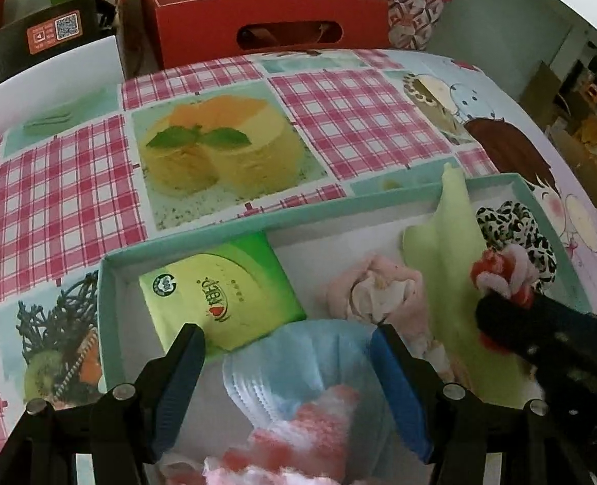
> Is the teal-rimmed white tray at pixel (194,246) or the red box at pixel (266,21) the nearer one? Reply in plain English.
The teal-rimmed white tray, by the look of it.
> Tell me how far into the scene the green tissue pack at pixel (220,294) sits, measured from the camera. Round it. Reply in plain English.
It's roughly 13 centimeters from the lens.
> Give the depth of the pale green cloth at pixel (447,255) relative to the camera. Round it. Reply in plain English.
Looks like 16 centimeters.
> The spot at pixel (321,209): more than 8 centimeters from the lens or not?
Yes
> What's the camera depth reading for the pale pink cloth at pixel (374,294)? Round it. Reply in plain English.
Close to 14 centimeters.
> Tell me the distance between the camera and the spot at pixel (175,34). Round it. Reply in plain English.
It's about 27 centimeters away.
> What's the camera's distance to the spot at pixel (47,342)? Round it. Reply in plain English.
12 centimeters or so.
